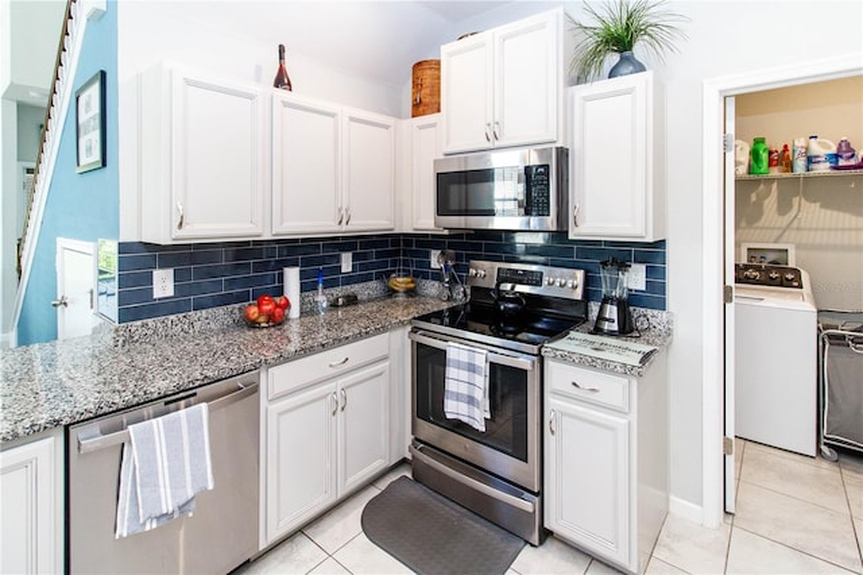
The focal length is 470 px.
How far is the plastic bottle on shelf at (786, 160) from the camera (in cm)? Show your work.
Edges: (784, 144), (786, 173)
True size ≈ 19.9 cm
Size in the image = √((786 − 784)² + (173 − 144)²) = 29 px
Distance from the camera = focal length × true size ÷ size in the image = 470 × 19.9 ÷ 29 = 322.5 cm
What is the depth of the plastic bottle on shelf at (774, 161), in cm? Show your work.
Edges: (774, 147), (774, 174)
True size ≈ 18.2 cm
Size in the image = 174 − 147 = 27 px
Distance from the camera = focal length × true size ÷ size in the image = 470 × 18.2 ÷ 27 = 316.8 cm
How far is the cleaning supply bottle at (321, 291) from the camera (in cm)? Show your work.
Edges: (318, 268), (322, 313)
True size ≈ 26.9 cm
Size in the image = √((322 − 318)² + (313 − 268)²) = 45 px
Distance from the camera = focal length × true size ÷ size in the image = 470 × 26.9 ÷ 45 = 281.0 cm
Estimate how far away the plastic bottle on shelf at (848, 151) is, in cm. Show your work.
Edges: (844, 137), (844, 166)
True size ≈ 18.3 cm
Size in the image = 166 − 137 = 29 px
Distance from the camera = focal length × true size ÷ size in the image = 470 × 18.3 ÷ 29 = 296.6 cm
